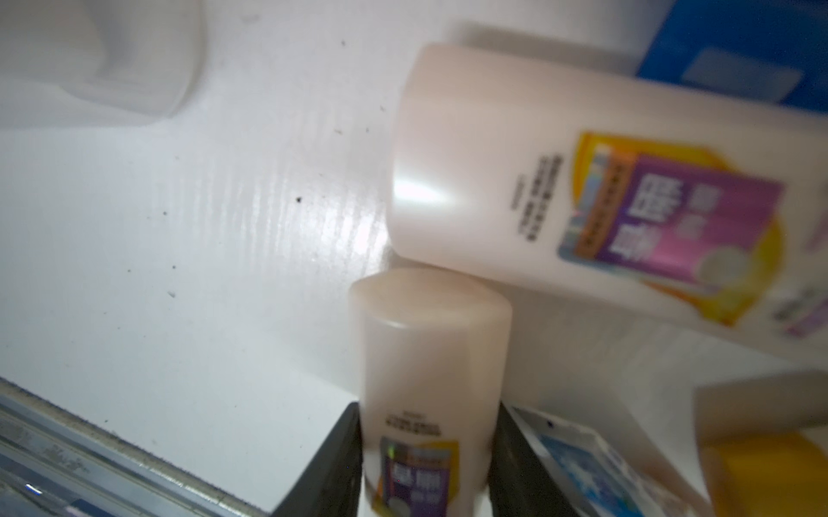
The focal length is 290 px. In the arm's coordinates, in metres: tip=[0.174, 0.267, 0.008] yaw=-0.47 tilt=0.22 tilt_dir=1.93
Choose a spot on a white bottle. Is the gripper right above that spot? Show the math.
White bottle: pixel (642, 196)
Spot straight below the gripper: (422, 417)
Offset right in the image ≈ 0.040 m
Offset up in the image ≈ 0.072 m
Image right, in the arm's axes = (cos(yaw), sin(yaw)) = (cos(-0.47), sin(-0.47)) = (0.892, -0.453)
Image up, in the arm's axes = (-sin(yaw), cos(yaw)) = (0.453, 0.892)
Move = offset right × image right + offset up × image up = 0.040 × (0.892, -0.453) + 0.072 × (0.453, 0.892) = (0.068, 0.046) m
New position = tip + move = (0.174, 0.267) + (0.068, 0.046) = (0.242, 0.313) m
Distance to move = √(0.068² + 0.046²) = 0.082 m
Lined up (within 0.02 m)? 0.082 ≥ 0.02, so no
